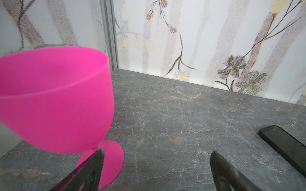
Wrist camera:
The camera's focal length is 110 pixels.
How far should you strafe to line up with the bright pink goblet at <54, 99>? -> 5.9 centimetres left.
